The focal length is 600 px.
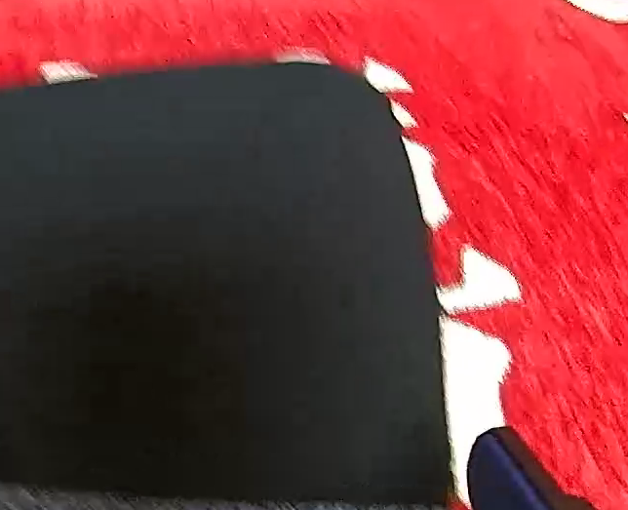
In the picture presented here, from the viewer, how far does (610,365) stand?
22.2 centimetres

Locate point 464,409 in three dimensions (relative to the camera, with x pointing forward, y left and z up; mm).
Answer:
(201, -54, -53)

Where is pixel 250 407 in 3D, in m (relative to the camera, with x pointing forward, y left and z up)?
(0.146, 0.015, -0.038)

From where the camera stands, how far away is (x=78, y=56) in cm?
27.0

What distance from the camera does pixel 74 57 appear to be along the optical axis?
0.270 metres

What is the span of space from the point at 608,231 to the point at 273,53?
185mm

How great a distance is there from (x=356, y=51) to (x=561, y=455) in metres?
0.216

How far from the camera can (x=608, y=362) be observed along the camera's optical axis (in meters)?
0.222

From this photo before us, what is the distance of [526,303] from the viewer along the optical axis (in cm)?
22.8

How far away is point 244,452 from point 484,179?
0.561 ft

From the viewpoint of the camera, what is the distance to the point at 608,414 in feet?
0.692

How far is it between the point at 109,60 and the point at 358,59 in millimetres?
125

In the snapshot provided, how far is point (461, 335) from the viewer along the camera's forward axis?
216 mm

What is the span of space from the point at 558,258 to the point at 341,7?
0.190 metres

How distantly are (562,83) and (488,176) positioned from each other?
0.378 feet

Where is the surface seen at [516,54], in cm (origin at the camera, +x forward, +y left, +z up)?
(33.4, -12.5, 11.9)

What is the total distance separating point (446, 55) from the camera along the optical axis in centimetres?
31.7

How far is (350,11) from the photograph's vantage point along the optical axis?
1.083 ft
